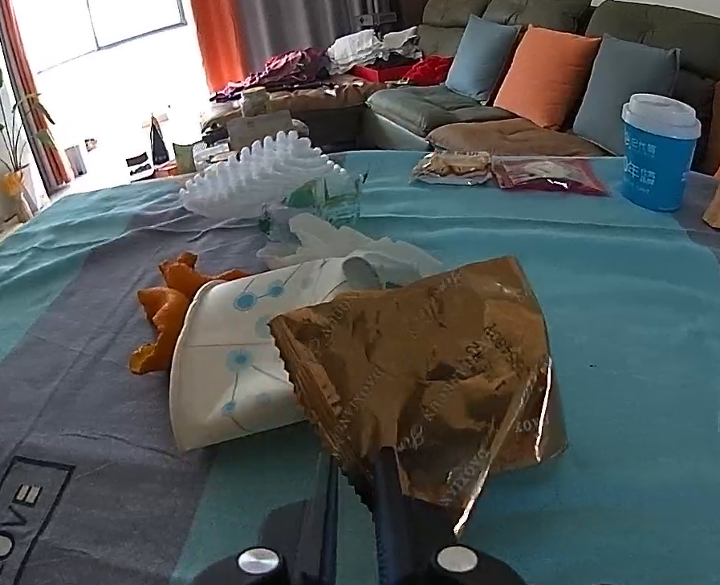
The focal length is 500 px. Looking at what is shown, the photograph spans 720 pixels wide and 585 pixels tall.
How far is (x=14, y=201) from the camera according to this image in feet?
8.90

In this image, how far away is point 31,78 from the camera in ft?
9.19

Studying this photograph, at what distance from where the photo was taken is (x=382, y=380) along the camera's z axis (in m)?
0.12

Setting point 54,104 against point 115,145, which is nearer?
point 54,104

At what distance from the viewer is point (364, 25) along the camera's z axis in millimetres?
3249

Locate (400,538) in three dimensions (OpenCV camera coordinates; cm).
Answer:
(0.7, 4.3, 7.9)

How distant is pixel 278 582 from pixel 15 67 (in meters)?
4.00

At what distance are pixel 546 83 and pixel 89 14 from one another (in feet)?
11.63

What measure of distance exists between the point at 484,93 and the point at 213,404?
2099 millimetres

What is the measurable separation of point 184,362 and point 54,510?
8.1 cm

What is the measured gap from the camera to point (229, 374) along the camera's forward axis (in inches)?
6.73

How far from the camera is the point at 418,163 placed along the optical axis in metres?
0.39

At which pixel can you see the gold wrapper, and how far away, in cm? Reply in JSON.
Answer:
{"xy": [429, 369], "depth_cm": 12.6}

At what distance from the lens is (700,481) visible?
0.436 feet

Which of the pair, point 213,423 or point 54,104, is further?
point 54,104

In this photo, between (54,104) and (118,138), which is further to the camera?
(118,138)

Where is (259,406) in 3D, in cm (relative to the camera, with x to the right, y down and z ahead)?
(-3.3, 3.7, 15.8)

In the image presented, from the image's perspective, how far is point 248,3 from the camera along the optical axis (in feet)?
10.27
